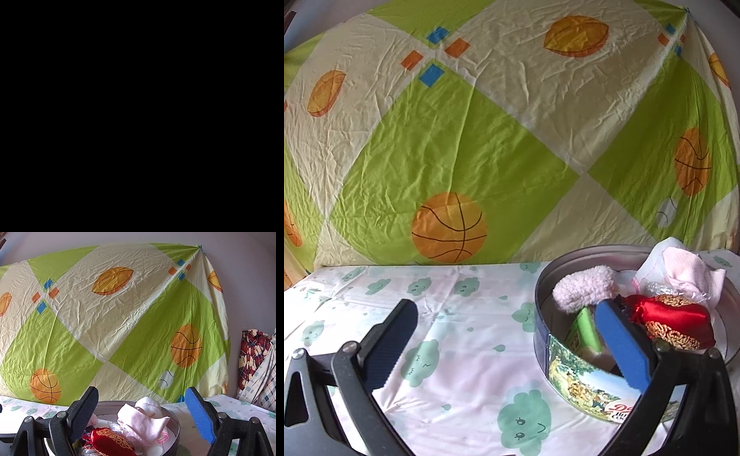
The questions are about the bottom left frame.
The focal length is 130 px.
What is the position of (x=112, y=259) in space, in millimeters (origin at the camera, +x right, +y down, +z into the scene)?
(-105, -341, 431)

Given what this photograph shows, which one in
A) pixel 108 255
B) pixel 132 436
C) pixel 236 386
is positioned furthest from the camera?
pixel 236 386

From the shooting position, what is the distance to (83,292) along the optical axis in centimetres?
40.6

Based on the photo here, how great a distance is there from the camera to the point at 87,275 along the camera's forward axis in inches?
16.22

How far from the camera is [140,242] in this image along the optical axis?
0.46 meters

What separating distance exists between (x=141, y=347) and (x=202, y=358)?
252 mm

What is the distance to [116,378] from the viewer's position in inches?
17.19

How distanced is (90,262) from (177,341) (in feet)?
1.52

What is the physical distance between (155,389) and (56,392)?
376 mm

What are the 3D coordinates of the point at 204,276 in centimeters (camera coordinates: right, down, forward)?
(31.1, -32.9, 49.4)

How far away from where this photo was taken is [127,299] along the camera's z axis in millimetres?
432

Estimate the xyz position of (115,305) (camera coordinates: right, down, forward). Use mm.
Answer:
(-77, -132, 423)

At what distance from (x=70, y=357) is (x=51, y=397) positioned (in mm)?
190

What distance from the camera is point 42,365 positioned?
367 mm

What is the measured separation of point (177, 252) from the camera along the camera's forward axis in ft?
1.58

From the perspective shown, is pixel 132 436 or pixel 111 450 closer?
pixel 111 450

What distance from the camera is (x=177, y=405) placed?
16.39 inches

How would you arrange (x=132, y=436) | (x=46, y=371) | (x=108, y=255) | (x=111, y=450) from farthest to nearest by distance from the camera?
(x=108, y=255), (x=46, y=371), (x=132, y=436), (x=111, y=450)

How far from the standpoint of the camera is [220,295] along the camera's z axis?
0.47 m

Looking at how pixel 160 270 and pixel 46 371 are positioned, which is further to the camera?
pixel 160 270

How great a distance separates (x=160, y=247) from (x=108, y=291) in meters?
0.34

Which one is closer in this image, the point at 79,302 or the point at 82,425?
the point at 82,425

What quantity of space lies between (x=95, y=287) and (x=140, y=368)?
334 millimetres
